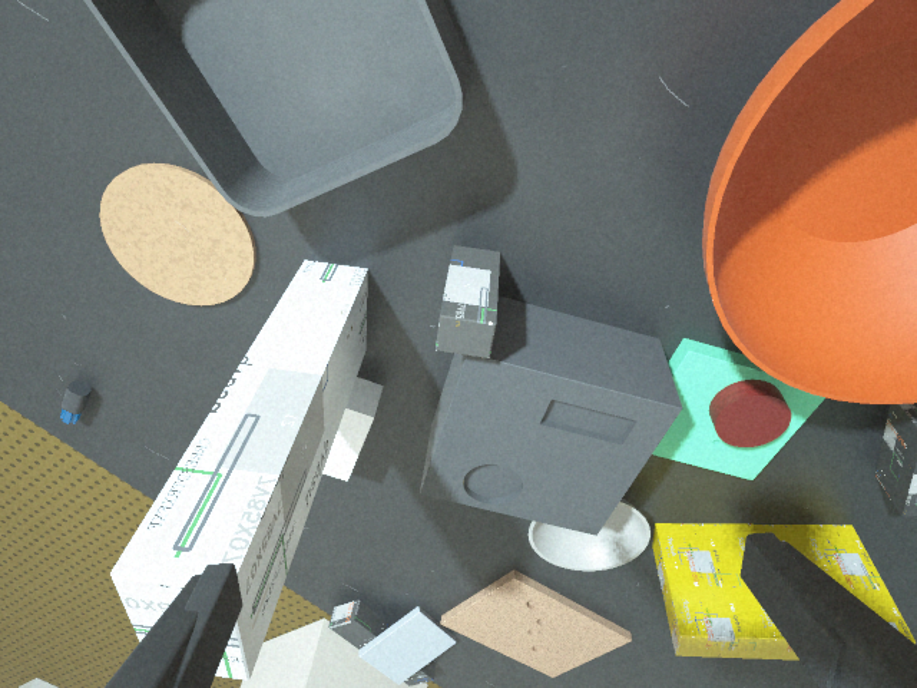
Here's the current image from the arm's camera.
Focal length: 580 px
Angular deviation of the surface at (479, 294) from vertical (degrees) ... 0°
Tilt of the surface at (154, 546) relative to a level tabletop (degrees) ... 90°
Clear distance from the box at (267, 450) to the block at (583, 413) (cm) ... 5.9 centimetres
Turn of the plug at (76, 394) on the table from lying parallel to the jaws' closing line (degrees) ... 56°
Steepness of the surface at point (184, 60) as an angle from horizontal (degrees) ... 89°
